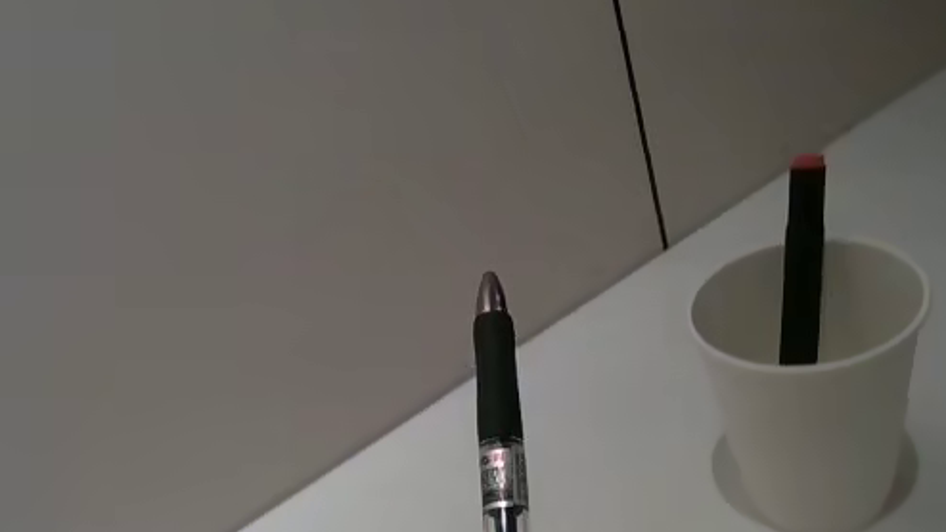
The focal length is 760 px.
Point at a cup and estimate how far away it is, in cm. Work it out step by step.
Pixel: (812, 429)
Edge pixels: (715, 389), (908, 389)
Apparent size = 908 - 715 = 193 px
Physical size ≈ 7.0 cm
Depth = focal length * physical size / apparent size = 760 * 7.0 / 193 = 27.6 cm
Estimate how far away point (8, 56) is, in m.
0.310
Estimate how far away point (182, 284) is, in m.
0.389
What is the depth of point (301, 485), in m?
0.473
